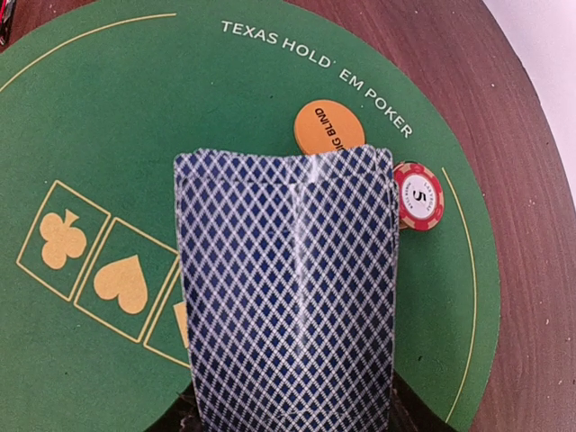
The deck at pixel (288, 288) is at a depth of 7 cm.
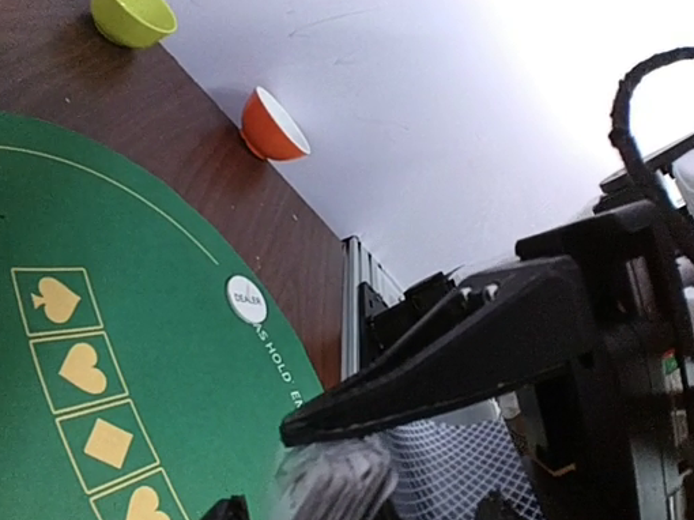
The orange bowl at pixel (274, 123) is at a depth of 55 cm.
